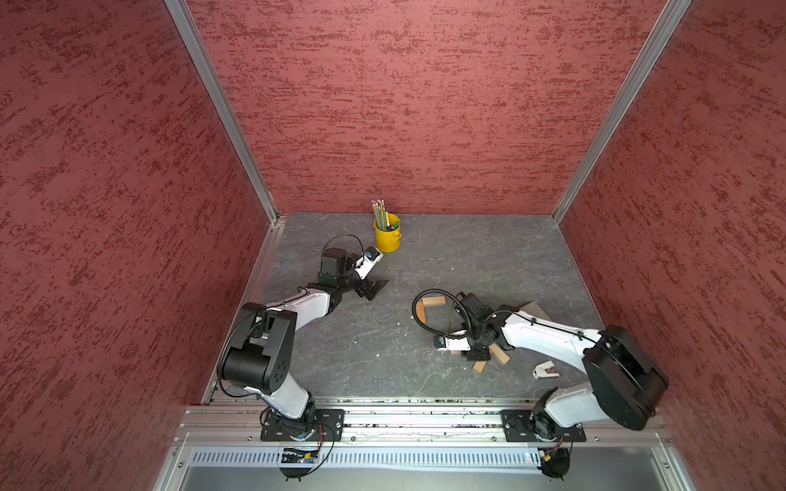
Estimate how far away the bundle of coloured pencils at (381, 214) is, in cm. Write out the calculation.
Endpoints: (378, 198), (384, 230)
Real span ≈ 11.2 cm
Span in the image = √((384 - 378)² + (230 - 198)²) = 33 px
Focal length ≈ 300 px
Depth = focal length × real span / span in the image = 300 × 11.2 / 33 = 101.8 cm
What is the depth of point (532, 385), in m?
0.826
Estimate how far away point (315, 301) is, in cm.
63.1
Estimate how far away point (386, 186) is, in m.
1.156
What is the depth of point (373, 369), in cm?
84.6
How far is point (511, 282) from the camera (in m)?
1.050
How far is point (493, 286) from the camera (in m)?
1.031
